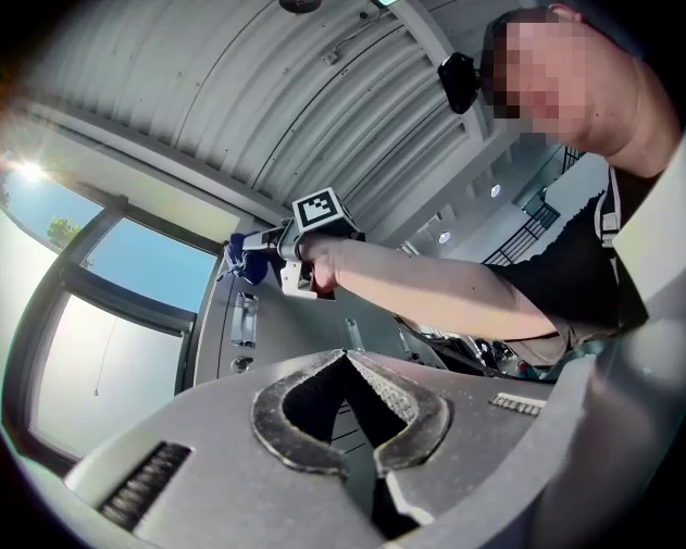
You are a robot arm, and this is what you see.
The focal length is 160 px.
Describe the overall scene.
A person in a dark short-sleeved top reaches an arm out, holding a hand-held device with a black-and-white square marker on it. Behind them are a corrugated ceiling and large windows with bright sun and blue sky. The grey jaws of a gripper fill the foreground.
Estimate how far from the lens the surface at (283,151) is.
The z-distance from the camera to the surface at (283,151) is 102.4 centimetres.
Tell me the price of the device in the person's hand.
Can't tell from the photo.
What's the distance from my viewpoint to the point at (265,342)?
The point at (265,342) lies at roughly 26.4 centimetres from the camera.
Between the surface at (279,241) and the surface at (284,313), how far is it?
From the surface at (284,313) to the surface at (279,241) it is 17.9 centimetres.
